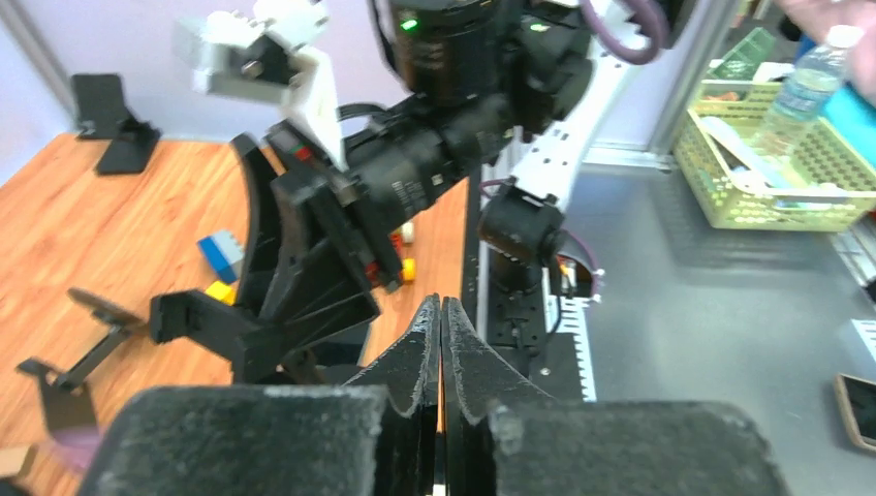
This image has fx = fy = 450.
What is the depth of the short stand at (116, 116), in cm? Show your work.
Physical size ≈ 14.6 cm
Edge pixels: (112, 74), (123, 174)
Size in pixels = √((123 - 112)² + (174 - 74)²) = 101 px
Depth = focal length · physical size / size in pixels = 450 · 14.6 / 101 = 65.0 cm
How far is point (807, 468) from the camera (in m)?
0.435
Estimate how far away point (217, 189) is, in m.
0.678
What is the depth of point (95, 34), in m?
0.691
